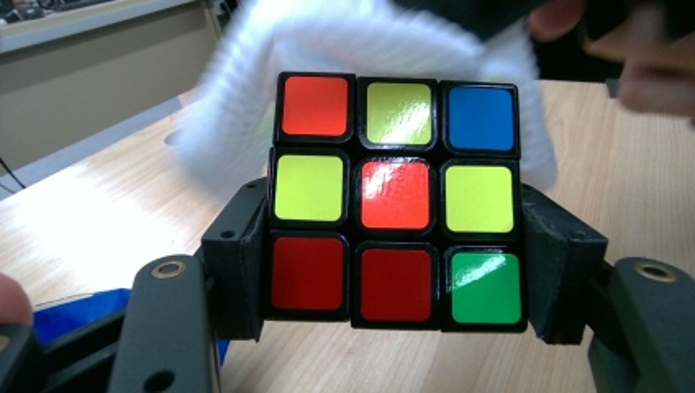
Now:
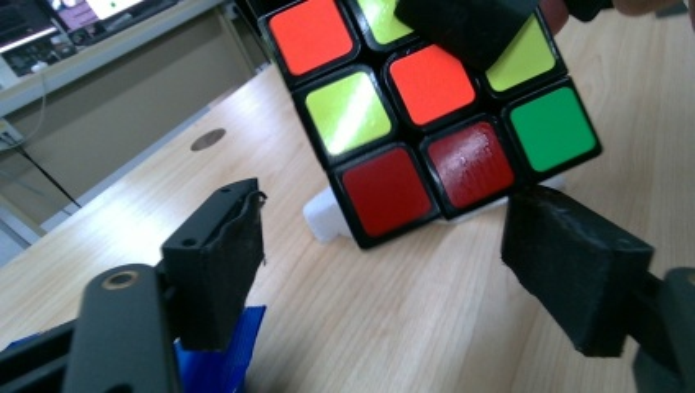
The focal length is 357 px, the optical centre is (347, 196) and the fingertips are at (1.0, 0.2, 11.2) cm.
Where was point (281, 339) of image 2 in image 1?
[246, 348]
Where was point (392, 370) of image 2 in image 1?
[356, 388]
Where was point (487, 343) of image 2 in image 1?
[444, 374]
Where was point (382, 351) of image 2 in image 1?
[347, 369]
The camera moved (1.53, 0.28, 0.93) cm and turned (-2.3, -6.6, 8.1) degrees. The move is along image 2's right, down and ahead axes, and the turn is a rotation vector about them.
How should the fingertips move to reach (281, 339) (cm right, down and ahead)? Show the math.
Same point in image 1: (246, 348)
Lens distortion: small
With the camera's turn undone = (246, 348) rotated by (2.3, 6.6, -8.1) degrees = (311, 338)
Disparity in x = 311 − 281 = 30 px
Pixels from centre = 311 − 347 = -36 px
Depth = (focal length × move right − pixels from centre × move ahead) ÷ disparity = (357 × 1.53 − (-36) × 0.93) ÷ 30 = (546.21 − (-33.48)) ÷ 30 = 579.69 ÷ 30 = 19.3 cm
Right of the camera = (x − centre x) × depth ÷ focal length = (281 − 347) × 19.3 ÷ 357 = -3.6 cm
Down from the camera = (y − centre y) × depth ÷ focal length = (339 − 196) × 19.3 ÷ 357 = 7.7 cm
Offset = (right, down, depth) − fingertips = (-3.6, 7.7, 19.3) − (1.0, 0.2, 11.2) = (-4.6, 7.5, 8.1) cm
Between the fingers? no
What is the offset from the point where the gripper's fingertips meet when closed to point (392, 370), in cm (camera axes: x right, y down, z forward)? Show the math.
Same point in image 1: (356, 388)
Lens distortion: small
With the camera's turn undone = (356, 388) rotated by (2.3, 6.6, -8.1) degrees = (423, 366)
Disparity in x = 423 − 392 = 31 px
Pixels from centre = 423 − 347 = 76 px
Depth = (focal length × move right − pixels from centre × move ahead) ÷ disparity = (357 × 1.53 − 76 × 0.93) ÷ 31 = (546.21 − 70.68) ÷ 31 = 475.53 ÷ 31 = 15.3 cm
Right of the camera = (x − centre x) × depth ÷ focal length = (392 − 347) × 15.3 ÷ 357 = 1.9 cm
Down from the camera = (y − centre y) × depth ÷ focal length = (370 − 196) × 15.3 ÷ 357 = 7.5 cm
Offset = (right, down, depth) − fingertips = (1.9, 7.5, 15.3) − (1.0, 0.2, 11.2) = (0.9, 7.3, 4.1) cm
Between the fingers? no
